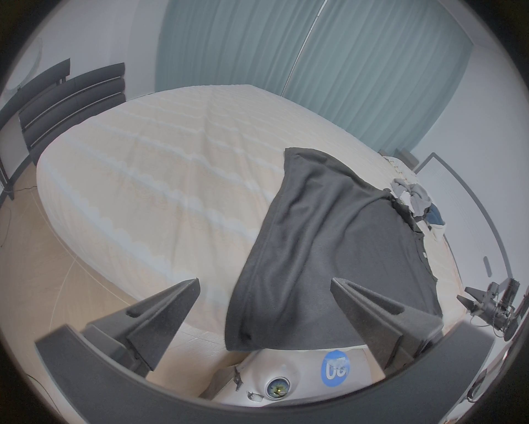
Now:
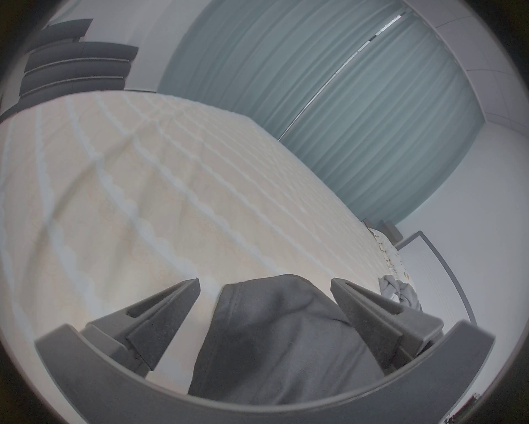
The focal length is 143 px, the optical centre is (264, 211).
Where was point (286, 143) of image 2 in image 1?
[289, 97]
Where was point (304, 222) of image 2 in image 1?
[316, 138]
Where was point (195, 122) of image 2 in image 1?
[225, 97]
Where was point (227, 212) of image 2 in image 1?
[273, 131]
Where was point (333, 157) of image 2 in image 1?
[334, 98]
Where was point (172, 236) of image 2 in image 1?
[257, 136]
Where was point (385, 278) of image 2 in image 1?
[395, 181]
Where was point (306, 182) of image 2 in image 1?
[314, 121]
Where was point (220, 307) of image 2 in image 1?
[287, 151]
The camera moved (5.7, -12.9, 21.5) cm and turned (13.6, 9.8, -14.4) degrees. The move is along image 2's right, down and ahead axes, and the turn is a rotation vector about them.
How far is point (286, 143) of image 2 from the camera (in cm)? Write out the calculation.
In image 1: (289, 97)
Lens distortion: too large to triangulate
Depth by eye ~ 126.1 cm
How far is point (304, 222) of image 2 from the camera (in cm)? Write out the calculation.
In image 1: (316, 138)
Lens distortion: too large to triangulate
Depth by eye ~ 33.9 cm
